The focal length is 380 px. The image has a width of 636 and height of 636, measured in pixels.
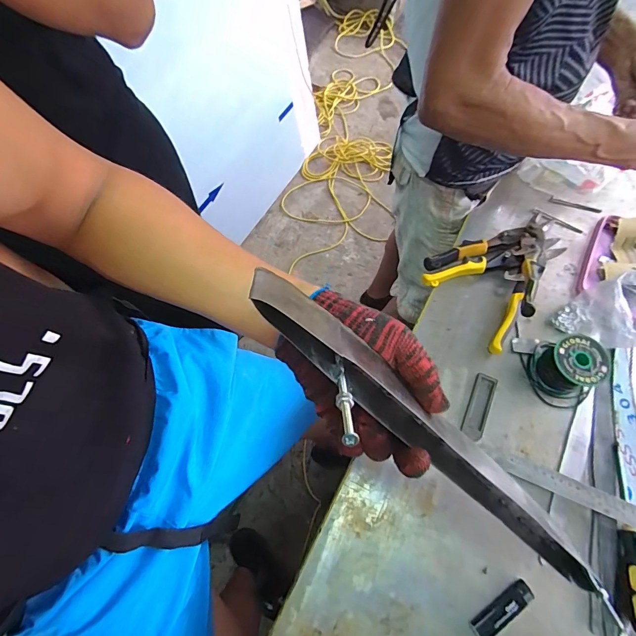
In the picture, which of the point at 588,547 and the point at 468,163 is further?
the point at 468,163

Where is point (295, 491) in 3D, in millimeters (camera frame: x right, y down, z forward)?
(-68, 535, 1173)

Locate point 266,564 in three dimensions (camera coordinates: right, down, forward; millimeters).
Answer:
(-143, 686, 1064)

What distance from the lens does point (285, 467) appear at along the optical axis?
119.1cm

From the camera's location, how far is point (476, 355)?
57.0cm

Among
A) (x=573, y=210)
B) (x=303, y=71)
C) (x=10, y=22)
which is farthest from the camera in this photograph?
(x=303, y=71)

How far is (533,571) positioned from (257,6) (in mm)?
1514

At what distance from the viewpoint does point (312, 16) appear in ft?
6.729

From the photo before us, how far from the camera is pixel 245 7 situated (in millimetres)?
1138

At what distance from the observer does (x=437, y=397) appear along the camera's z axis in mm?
277

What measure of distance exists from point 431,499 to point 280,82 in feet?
4.632

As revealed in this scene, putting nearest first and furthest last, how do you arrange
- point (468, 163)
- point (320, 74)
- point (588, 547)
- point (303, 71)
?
point (588, 547) < point (468, 163) < point (303, 71) < point (320, 74)

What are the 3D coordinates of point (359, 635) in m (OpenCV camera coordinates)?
(0.047, 0.357, 0.429)

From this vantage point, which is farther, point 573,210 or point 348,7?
point 348,7

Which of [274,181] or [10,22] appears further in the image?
[274,181]

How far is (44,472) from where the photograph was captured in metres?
0.287

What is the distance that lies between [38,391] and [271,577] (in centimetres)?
101.4

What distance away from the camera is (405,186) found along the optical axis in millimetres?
723

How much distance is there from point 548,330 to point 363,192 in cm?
122.2

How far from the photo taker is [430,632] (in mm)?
429

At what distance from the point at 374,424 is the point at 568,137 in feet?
1.265

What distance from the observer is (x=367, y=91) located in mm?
1918

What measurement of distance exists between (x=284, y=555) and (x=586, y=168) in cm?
117.2
